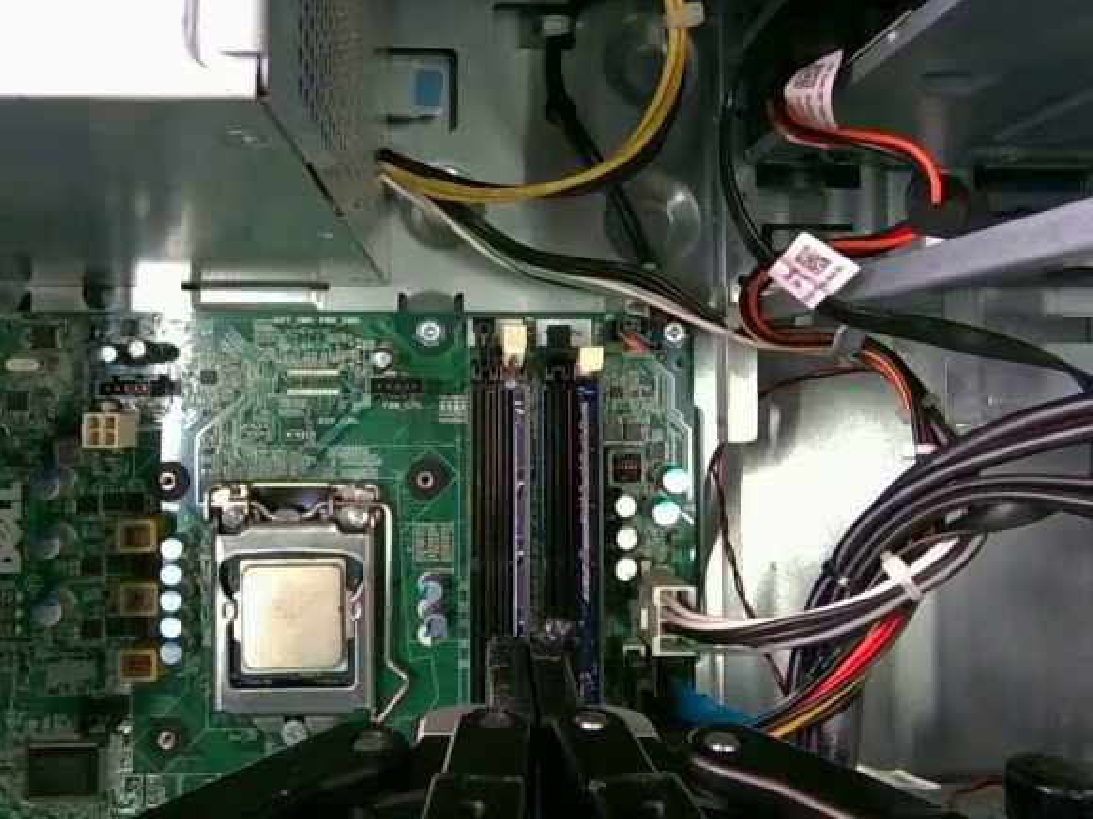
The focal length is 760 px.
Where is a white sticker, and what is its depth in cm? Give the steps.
Pixel: (812, 268)
Edges: (788, 249), (836, 289)
Apparent size = √((836 - 788)² + (289 - 249)²) = 62 px
Real size ≈ 1.3 cm
Distance from the camera = focal length · real size / apparent size = 760 · 1.3 / 62 = 15.9 cm
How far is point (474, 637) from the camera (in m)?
0.218
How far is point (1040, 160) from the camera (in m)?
0.229
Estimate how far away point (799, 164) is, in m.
0.232
